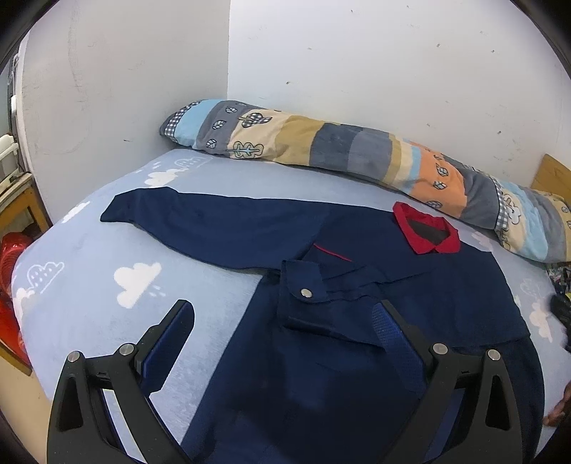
Query: Estimate the camera's range to the bed sheet at (106, 257).
Result: 300 mm.
Query: whether the red collar is farther from the viewer than point (269, 402)
(yes/no)
Result: Yes.
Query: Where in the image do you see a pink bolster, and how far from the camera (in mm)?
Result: Not in the image.
Query: In this picture, how far from the camera is the long patchwork bolster at (357, 150)?
Result: 531 mm.
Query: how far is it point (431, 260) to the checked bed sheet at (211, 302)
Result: Checked bed sheet not visible.
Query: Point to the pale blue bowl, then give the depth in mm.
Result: Can't see any pale blue bowl.
